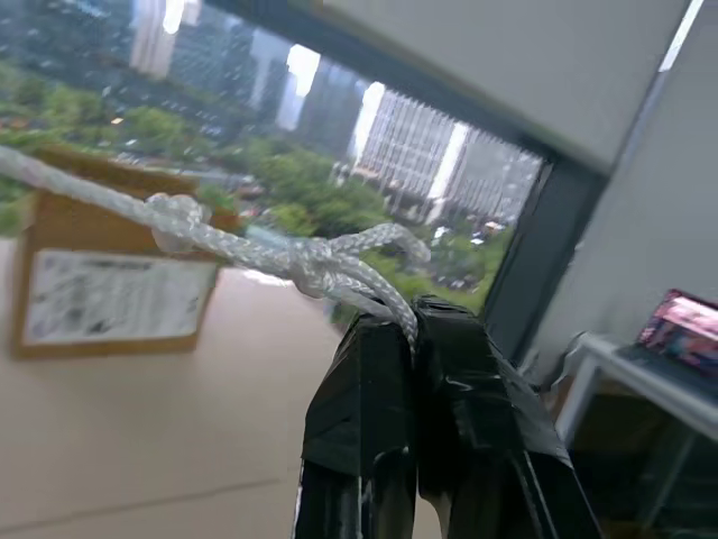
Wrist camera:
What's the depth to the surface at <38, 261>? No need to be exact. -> Approximately 0.30 m.
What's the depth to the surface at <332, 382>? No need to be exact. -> Approximately 0.07 m.
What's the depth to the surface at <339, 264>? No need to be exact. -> Approximately 0.08 m.
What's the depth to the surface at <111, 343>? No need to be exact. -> Approximately 0.35 m.
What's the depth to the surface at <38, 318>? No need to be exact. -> Approximately 0.32 m.
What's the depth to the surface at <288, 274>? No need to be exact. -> Approximately 0.08 m.
